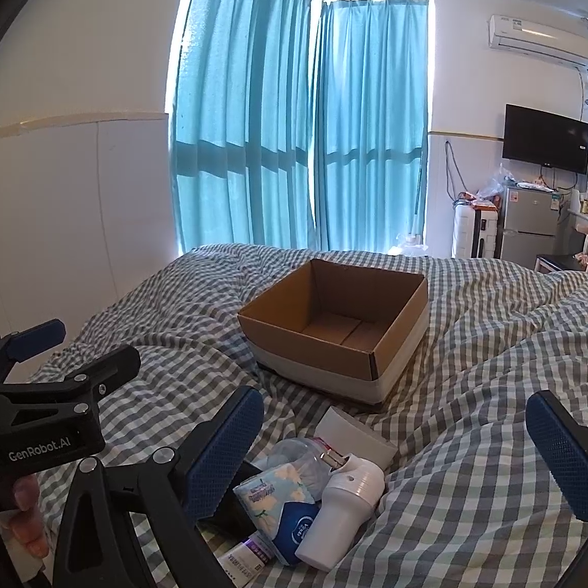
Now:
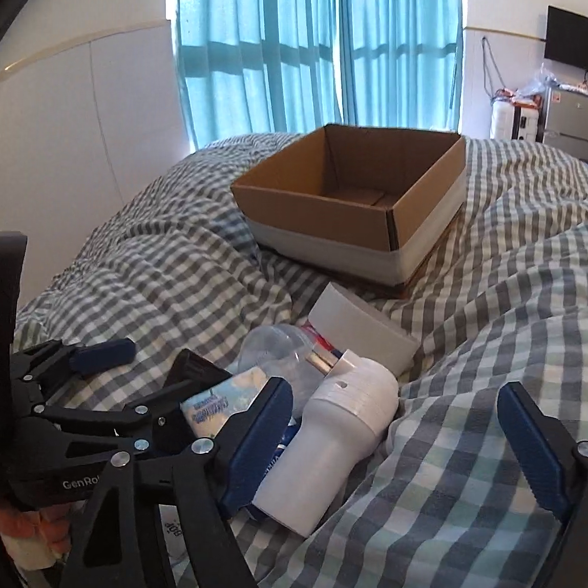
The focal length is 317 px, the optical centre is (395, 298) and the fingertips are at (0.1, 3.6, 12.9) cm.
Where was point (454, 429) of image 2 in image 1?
[420, 494]
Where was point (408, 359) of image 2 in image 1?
[389, 459]
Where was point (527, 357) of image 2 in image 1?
[465, 452]
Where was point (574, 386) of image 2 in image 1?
[493, 467]
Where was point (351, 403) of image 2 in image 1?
[355, 489]
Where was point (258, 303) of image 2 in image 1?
[267, 416]
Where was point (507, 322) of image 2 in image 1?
[457, 429]
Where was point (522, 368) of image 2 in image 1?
[461, 458]
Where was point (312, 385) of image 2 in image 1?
[326, 477]
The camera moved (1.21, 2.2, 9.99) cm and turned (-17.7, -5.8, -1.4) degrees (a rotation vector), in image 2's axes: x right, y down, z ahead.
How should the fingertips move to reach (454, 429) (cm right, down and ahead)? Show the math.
Match in image 1: (420, 494)
Lens distortion: too large to triangulate
Depth by eye ≈ 12.3 cm
Right of the camera ≈ 2.5 cm
Down from the camera ≈ 5.5 cm
From the fingertips = (right, down, depth) − fingertips = (2.5, 5.5, 12.3) − (0.1, 3.6, 12.9) = (2.4, 1.9, -0.6) cm
Between the fingers? maybe
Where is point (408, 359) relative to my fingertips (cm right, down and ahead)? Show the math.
Match in image 1: (389, 459)
Lens distortion: too large to triangulate
Depth by eye ≈ 22.4 cm
Right of the camera = (x − centre x) × depth ÷ focal length = (408 − 395) × 22.4 ÷ 317 = 0.9 cm
Down from the camera = (y − centre y) × depth ÷ focal length = (359 − 298) × 22.4 ÷ 317 = 4.3 cm
From the fingertips = (right, down, depth) − fingertips = (0.9, 4.3, 22.4) − (0.1, 3.6, 12.9) = (0.8, 0.7, 9.5) cm
Between the fingers? no
